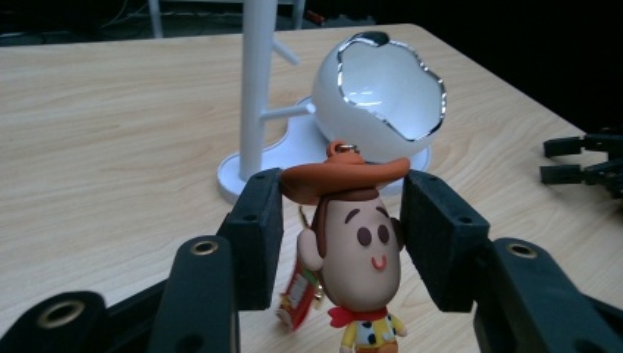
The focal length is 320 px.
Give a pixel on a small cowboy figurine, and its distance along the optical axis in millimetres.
356,255, 85 mm

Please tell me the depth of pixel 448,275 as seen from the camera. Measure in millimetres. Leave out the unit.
73

